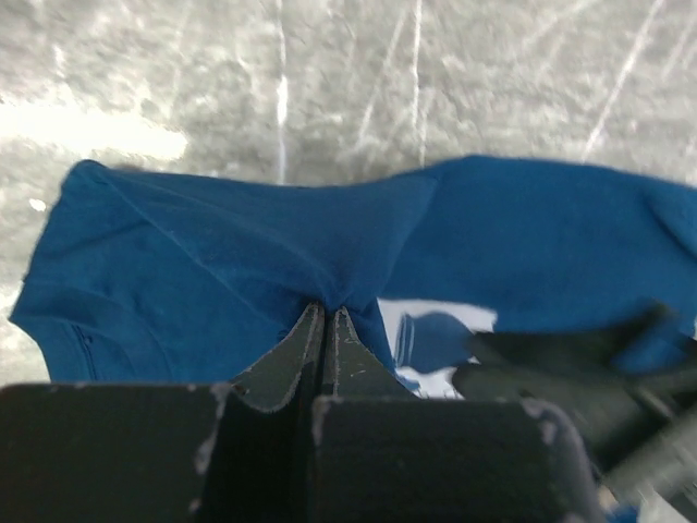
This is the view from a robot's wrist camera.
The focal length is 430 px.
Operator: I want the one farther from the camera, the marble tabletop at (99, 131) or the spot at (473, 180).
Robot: I think the spot at (473, 180).
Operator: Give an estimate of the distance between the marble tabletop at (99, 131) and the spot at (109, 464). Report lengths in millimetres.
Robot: That's roughly 281 mm.
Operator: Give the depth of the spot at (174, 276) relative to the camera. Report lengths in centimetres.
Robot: Looks like 28.7 cm.
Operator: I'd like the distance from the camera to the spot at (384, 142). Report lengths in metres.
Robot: Approximately 0.314 m.
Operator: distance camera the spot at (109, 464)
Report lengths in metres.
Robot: Roughly 0.030 m.
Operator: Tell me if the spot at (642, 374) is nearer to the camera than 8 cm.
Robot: no
